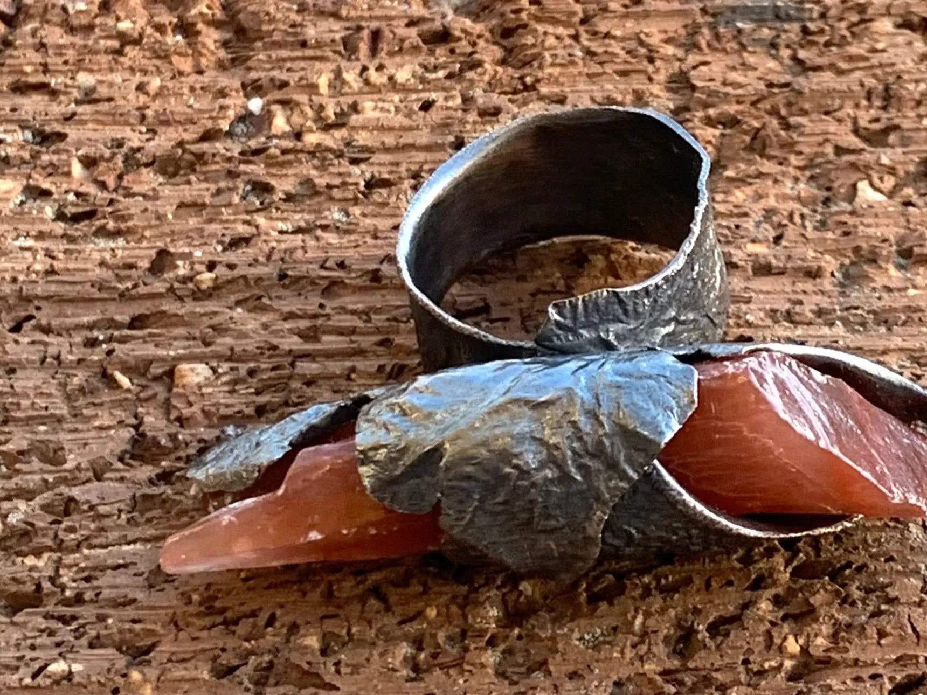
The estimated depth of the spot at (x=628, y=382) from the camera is 4 inches.
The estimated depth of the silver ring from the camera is 5 inches.
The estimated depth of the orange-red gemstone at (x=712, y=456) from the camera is 4 inches.
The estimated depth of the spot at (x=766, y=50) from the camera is 5 inches.
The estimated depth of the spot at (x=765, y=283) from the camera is 5 inches.
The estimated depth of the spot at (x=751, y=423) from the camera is 4 inches.
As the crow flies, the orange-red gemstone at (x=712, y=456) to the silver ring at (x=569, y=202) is 1 inch.
